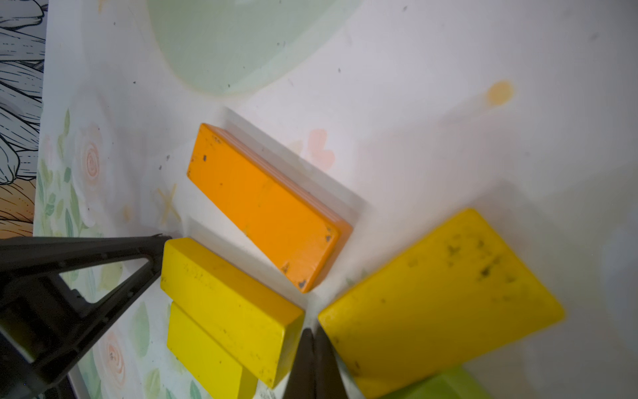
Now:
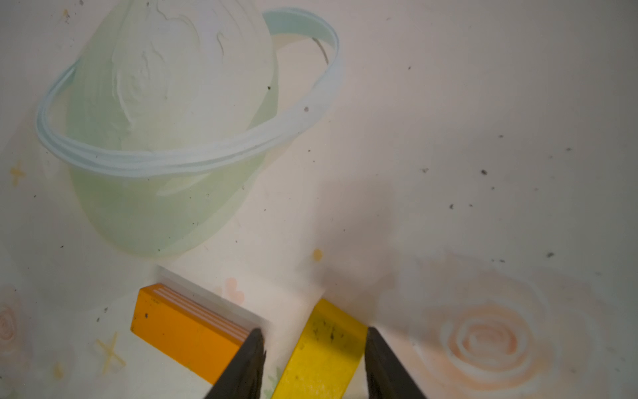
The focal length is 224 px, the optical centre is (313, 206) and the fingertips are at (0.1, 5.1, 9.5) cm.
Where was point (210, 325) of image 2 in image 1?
[281, 182]
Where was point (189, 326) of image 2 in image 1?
[253, 178]
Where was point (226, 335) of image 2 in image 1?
[301, 201]
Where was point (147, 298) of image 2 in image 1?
[207, 135]
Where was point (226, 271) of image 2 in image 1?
[314, 119]
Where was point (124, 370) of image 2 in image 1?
[179, 226]
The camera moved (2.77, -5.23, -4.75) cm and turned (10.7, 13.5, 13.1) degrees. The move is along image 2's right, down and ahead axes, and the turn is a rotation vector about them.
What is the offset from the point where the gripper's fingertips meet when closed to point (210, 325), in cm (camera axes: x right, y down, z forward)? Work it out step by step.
Same point in image 1: (281, 182)
Lens distortion: small, but non-square pixels can throw off triangulation
Estimated depth: about 13.3 cm
Right of the camera: about -6.1 cm
Down from the camera: about 6.5 cm
From the fingertips = (right, down, depth) - fingertips = (-6.1, 6.5, 13.3) - (0.1, 5.1, 9.5) = (-6.2, 1.4, 3.8) cm
Is that point where the fingertips would close? no
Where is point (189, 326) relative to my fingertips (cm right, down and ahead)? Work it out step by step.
Same point in image 1: (253, 178)
Lens distortion: small, but non-square pixels can throw off triangulation
Estimated depth: about 13.3 cm
Right of the camera: about -7.4 cm
Down from the camera: about 6.6 cm
From the fingertips = (right, down, depth) - fingertips = (-7.4, 6.6, 13.3) - (0.1, 5.1, 9.5) = (-7.5, 1.5, 3.8) cm
Is that point where the fingertips would close? no
